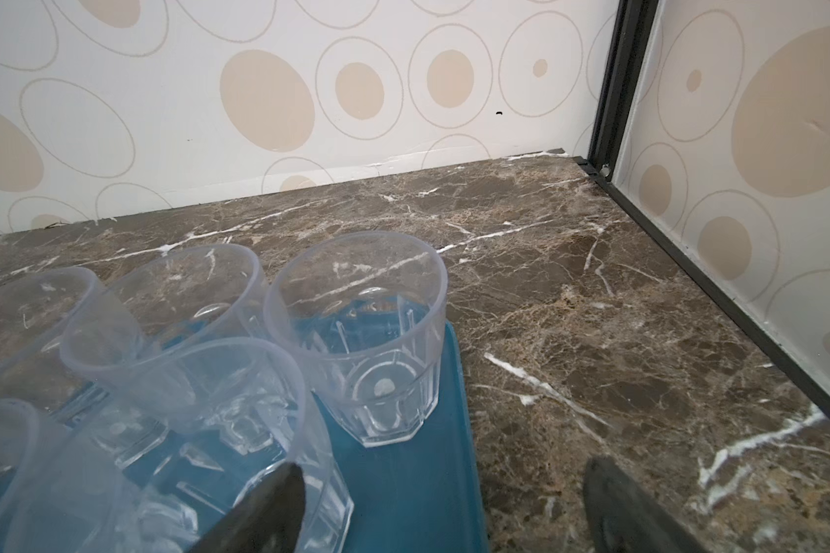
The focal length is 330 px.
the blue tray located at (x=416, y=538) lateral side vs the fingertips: Left.
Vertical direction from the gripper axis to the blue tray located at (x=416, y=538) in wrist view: Down.
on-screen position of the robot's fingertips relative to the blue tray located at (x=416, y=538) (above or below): Above.
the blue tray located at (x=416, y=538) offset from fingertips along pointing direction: 3.1 cm.
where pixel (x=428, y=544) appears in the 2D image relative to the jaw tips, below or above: Below.
